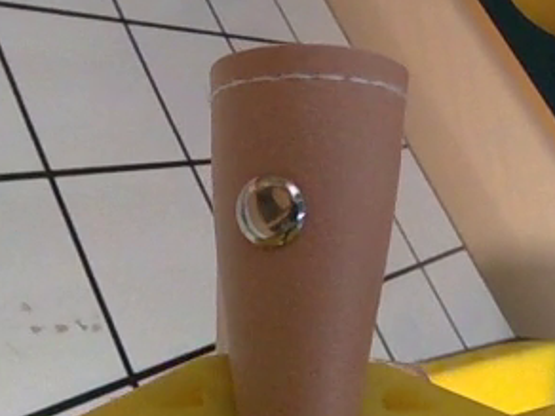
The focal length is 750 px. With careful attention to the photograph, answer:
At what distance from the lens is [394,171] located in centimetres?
7.5

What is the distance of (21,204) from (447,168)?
0.47m

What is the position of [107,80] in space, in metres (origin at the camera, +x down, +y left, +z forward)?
(-0.070, 0.094, 0.409)

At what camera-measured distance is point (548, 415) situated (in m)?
0.14

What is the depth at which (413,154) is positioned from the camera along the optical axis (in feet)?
2.20

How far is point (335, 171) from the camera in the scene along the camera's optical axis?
69mm

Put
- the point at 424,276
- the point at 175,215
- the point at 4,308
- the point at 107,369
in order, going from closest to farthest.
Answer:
the point at 4,308 → the point at 107,369 → the point at 175,215 → the point at 424,276

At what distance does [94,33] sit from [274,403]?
0.38 metres

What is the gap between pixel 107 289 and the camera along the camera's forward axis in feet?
1.11

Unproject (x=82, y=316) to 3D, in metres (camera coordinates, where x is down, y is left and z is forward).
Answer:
(0.045, 0.082, 0.322)

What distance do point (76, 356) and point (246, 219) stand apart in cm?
26.0

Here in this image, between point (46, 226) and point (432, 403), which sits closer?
point (432, 403)

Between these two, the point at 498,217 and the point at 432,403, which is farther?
the point at 498,217

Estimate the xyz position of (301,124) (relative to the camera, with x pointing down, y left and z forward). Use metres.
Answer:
(-0.008, -0.002, 0.068)

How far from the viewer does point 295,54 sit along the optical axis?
6.9cm

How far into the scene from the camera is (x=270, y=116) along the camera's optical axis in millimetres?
69

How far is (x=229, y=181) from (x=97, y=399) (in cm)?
25.8

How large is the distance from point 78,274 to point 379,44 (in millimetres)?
484

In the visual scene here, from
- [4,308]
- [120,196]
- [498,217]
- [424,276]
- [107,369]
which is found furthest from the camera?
[498,217]

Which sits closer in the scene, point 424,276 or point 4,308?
point 4,308

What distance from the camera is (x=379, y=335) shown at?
19.04 inches

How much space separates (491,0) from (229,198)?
0.66 meters

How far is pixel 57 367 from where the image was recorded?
0.30m
